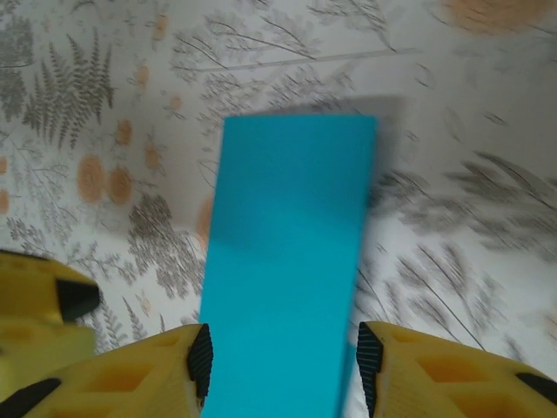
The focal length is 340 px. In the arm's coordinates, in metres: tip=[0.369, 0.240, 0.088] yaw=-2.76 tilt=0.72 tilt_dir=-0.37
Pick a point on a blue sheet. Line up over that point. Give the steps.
Blue sheet: at (294, 173)
Spot straight below the gripper: (370, 289)
Gap right in the picture ≈ -0.034 m
Gap up in the picture ≈ 0.055 m
Picture right, in the arm's axes = (cos(yaw), sin(yaw)) = (cos(-2.76), sin(-2.76)) = (-0.928, -0.372)
Picture up, in the arm's axes = (-sin(yaw), cos(yaw)) = (0.372, -0.928)
Move = gap right * picture right + gap up * picture up = -0.034 * (-0.928, -0.372) + 0.055 * (0.372, -0.928) = (0.052, -0.038) m
Target = tip + move = (0.369, 0.240) + (0.052, -0.038) = (0.421, 0.202) m
Length of the move = sqrt(0.052^2 + (-0.038)^2) = 0.064 m
Lined up already (within 0.02 m)? 0.064 >= 0.02, so no
